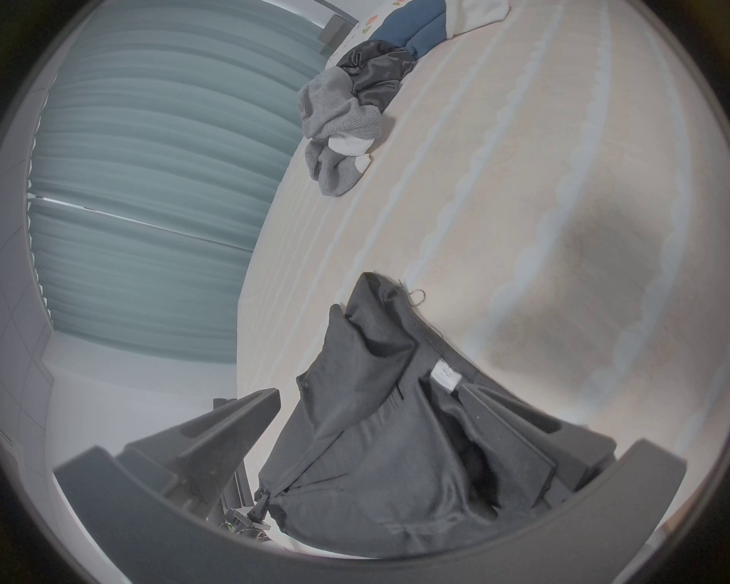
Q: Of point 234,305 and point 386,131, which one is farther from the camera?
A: Point 234,305
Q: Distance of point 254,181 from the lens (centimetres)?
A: 115.4 cm
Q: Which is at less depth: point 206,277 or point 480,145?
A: Point 480,145
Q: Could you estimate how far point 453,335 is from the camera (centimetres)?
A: 12.6 cm
